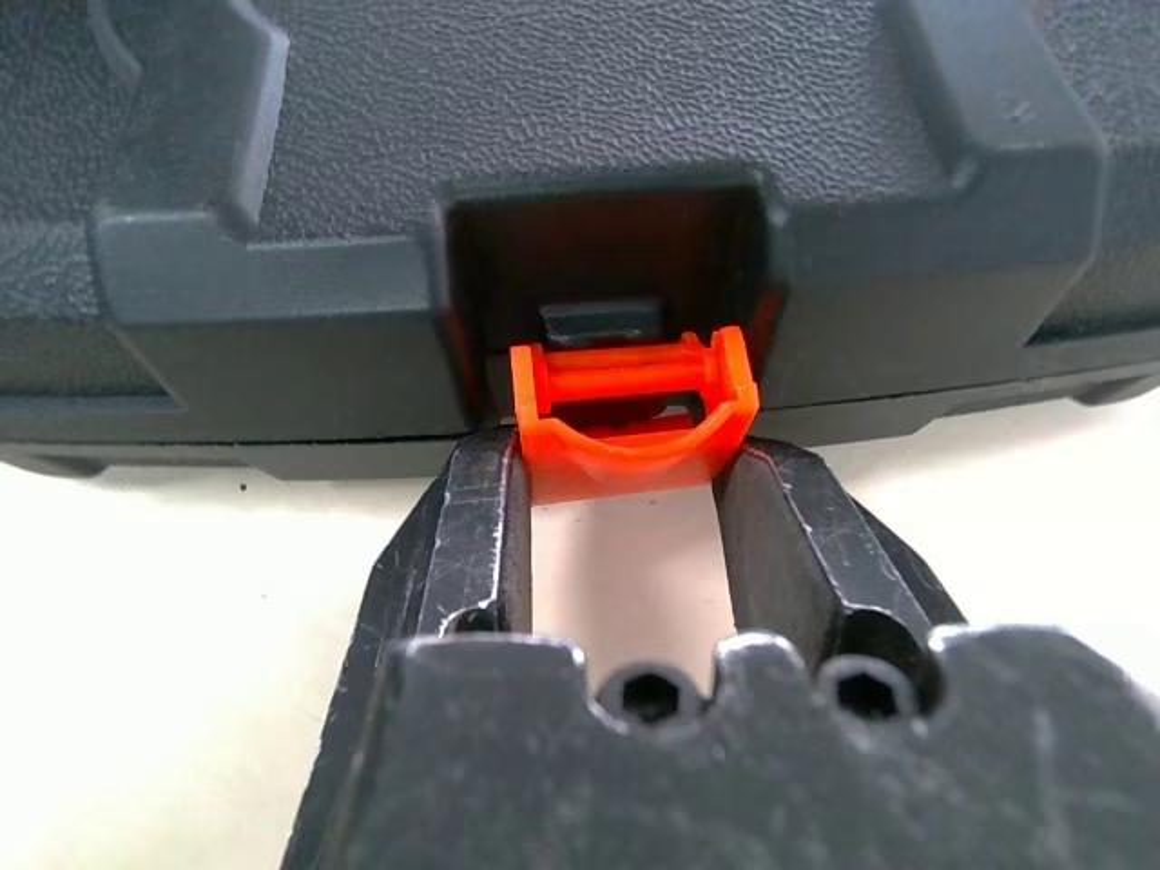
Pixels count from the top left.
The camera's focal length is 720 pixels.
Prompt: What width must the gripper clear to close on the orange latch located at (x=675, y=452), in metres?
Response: 0.028 metres.

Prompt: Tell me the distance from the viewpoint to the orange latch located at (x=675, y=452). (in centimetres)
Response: 8.9 centimetres.

